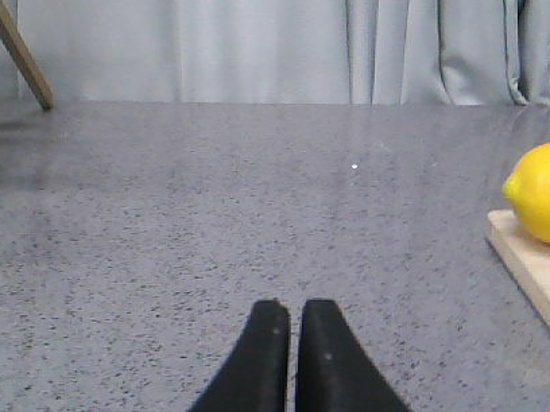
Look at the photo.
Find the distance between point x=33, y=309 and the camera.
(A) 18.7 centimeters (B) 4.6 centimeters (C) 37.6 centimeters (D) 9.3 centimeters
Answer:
(C) 37.6 centimeters
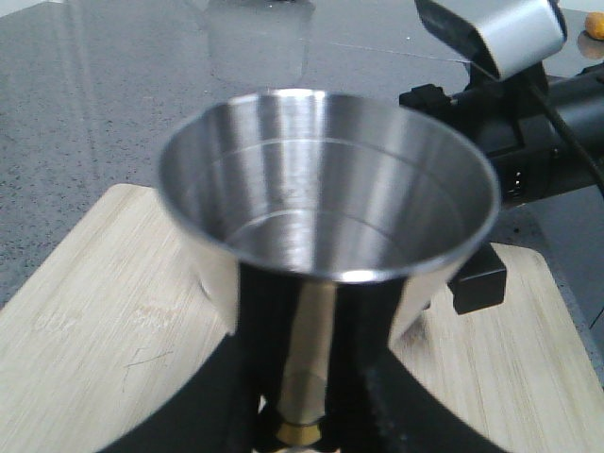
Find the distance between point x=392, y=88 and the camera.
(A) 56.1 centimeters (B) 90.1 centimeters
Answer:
(A) 56.1 centimeters
